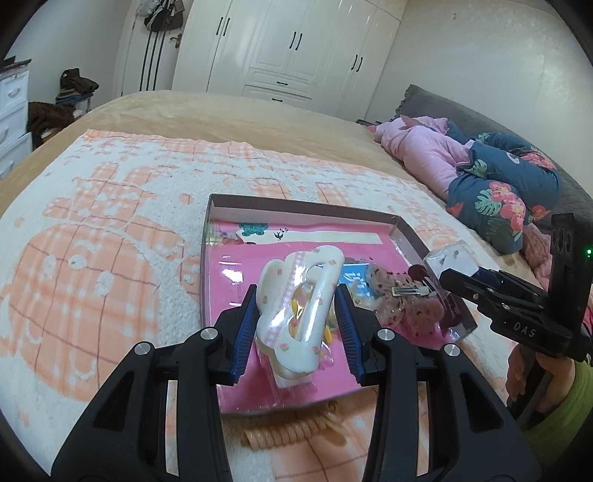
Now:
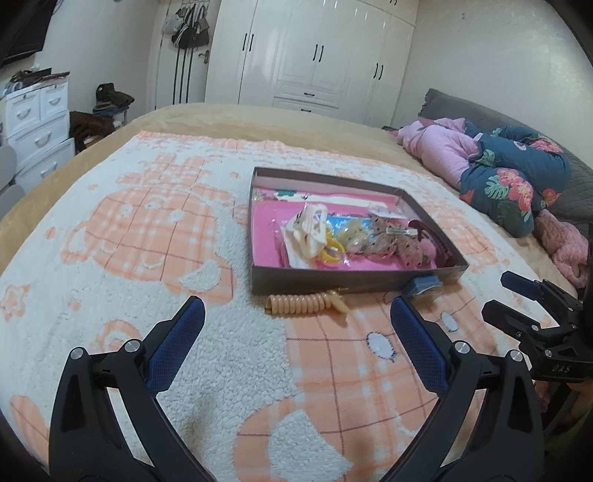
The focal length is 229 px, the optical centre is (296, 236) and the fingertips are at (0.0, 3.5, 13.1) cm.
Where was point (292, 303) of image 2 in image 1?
[276, 436]
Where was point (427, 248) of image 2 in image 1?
[438, 311]
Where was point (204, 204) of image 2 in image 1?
[142, 258]
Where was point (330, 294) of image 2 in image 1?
[325, 416]
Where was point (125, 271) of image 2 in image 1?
[57, 380]
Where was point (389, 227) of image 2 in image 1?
[395, 284]
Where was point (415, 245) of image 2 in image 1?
[426, 309]
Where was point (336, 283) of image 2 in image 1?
[332, 400]
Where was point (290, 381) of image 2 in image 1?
out of view
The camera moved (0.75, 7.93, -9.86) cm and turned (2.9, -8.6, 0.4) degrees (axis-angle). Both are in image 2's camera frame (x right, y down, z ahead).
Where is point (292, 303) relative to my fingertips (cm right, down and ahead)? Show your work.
Same point in image 1: (276, 436)
Lens distortion: too large to triangulate
Depth: about 20.1 cm
Right of the camera: about -0.4 cm
Down from the camera: about 6.1 cm
Offset = (right, down, depth) - fingertips = (-0.4, 6.1, 20.1) - (0.0, 3.5, 13.1) = (-0.4, 2.6, 7.0) cm
If I closed now, would that point be between the fingertips? no
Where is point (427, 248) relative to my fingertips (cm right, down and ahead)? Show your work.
Same point in image 1: (438, 311)
Lens distortion: too large to triangulate
Depth: about 28.5 cm
Right of the camera: about 18.6 cm
Down from the camera: about 1.7 cm
Offset = (right, down, depth) - fingertips = (18.6, 1.7, 28.5) - (0.0, 3.5, 13.1) = (18.6, -1.8, 15.4) cm
If I closed now, would that point be between the fingertips? no
